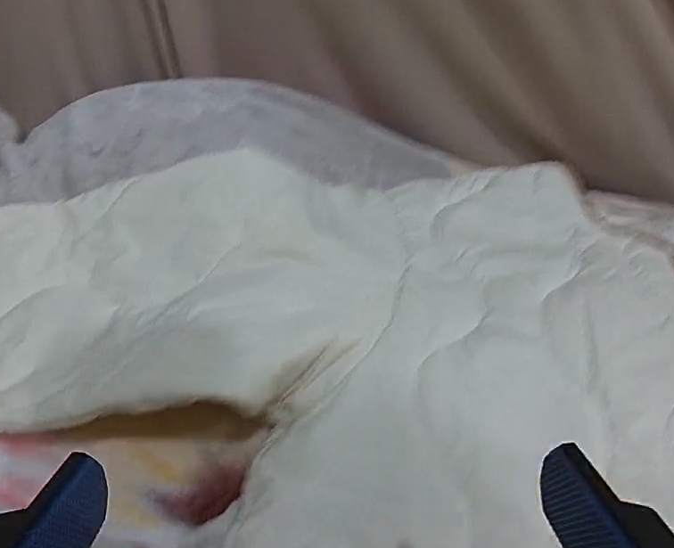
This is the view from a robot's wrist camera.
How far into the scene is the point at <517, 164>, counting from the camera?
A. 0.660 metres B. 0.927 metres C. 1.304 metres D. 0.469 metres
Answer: D
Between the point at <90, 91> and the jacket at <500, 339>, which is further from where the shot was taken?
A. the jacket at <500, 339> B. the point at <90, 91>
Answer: B
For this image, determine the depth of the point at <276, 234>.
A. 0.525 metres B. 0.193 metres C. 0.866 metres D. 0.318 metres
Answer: D
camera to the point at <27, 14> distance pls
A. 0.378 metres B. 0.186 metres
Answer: A
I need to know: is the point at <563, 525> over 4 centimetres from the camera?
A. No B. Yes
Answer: B
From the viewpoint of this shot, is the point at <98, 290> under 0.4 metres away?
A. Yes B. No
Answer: A
